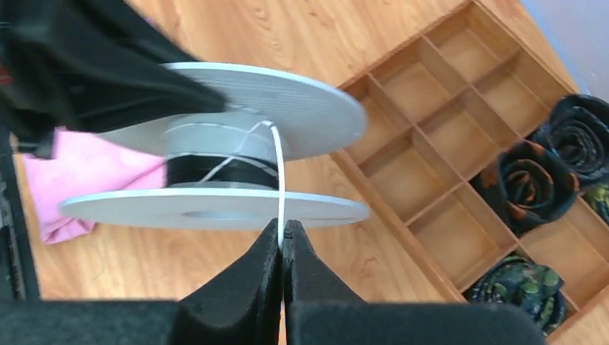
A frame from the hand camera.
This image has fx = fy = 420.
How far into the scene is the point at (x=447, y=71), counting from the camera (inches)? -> 20.1 inches
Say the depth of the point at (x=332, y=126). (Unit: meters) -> 0.283 meters
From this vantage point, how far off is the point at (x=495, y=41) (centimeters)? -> 53.4 centimeters
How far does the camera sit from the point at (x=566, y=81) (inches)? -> 21.2 inches
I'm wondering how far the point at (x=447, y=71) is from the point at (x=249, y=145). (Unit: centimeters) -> 34.0 centimeters
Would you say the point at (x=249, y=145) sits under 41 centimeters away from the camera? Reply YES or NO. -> YES
